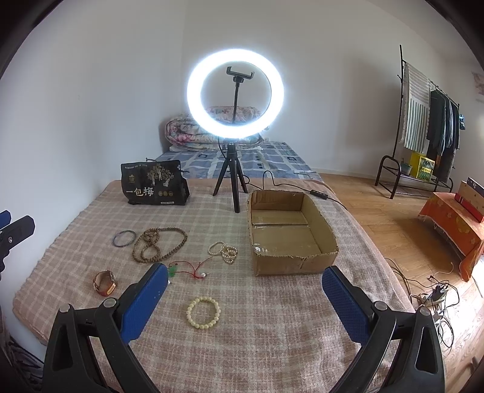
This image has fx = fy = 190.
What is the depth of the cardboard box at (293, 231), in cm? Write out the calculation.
True span ~ 19.3 cm
Opposite edges: (249, 234), (331, 229)
Span in pixels = sqrt((331 - 249)**2 + (234 - 229)**2) = 82 px
Depth = focal length * true span / span in pixels = 190 * 19.3 / 82 = 44.7 cm
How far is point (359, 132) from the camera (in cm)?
161.4
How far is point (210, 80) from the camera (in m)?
1.400
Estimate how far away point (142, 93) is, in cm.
84.5
